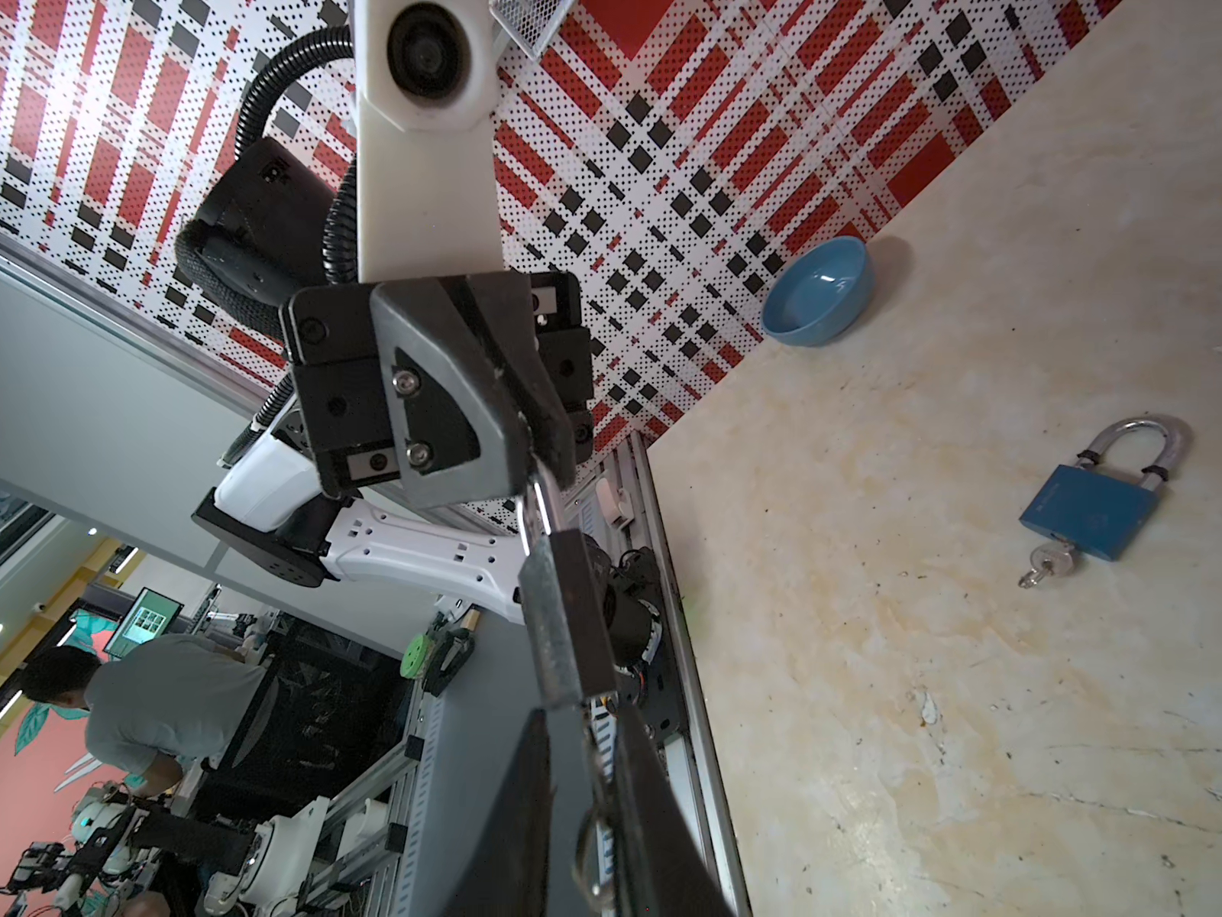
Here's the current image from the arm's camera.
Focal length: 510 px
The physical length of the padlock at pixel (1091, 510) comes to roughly 8.7 cm.
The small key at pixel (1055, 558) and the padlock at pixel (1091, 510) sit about 3.0 cm from each other.
